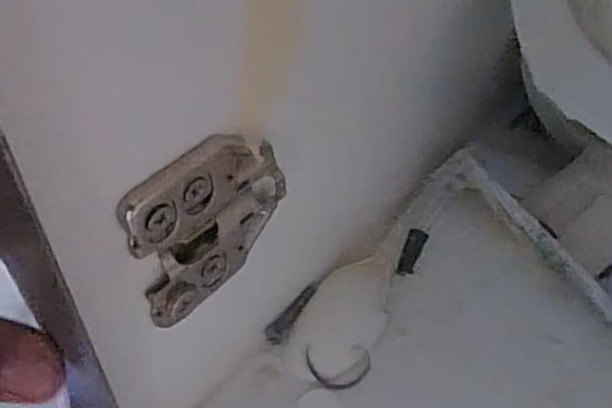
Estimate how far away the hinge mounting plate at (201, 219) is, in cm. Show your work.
Endpoints: (129, 253), (273, 151)
True size ≈ 4.8 cm
Apparent size = √((273 − 129)² + (253 − 151)²) = 176 px
Focal length ≈ 620 px
Depth = focal length × true size / apparent size = 620 × 4.8 / 176 = 16.9 cm
